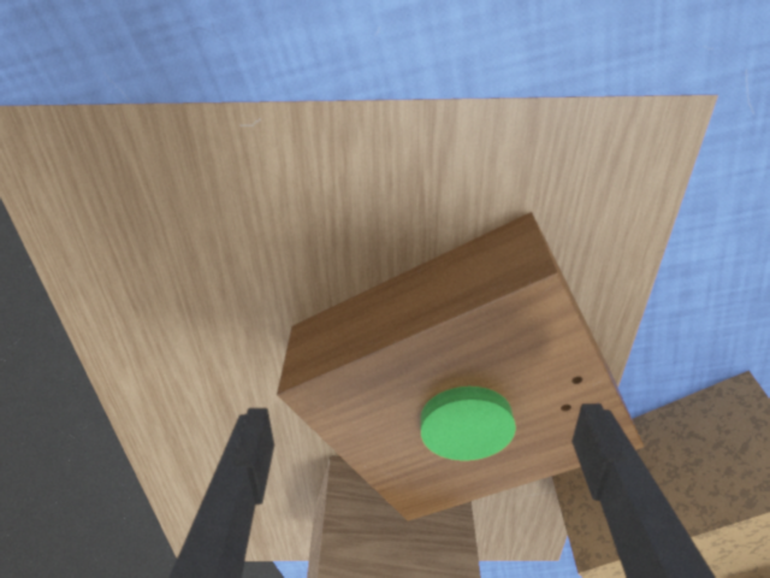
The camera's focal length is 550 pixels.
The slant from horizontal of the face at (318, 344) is 90 deg.
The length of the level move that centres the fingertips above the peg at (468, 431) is 0.045 metres.
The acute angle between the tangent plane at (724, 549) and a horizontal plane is 0 deg.
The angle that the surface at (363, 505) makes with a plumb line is 0 deg.
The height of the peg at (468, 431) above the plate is 0.007 metres.
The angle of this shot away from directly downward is 37 deg.
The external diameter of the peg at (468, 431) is 0.036 metres.
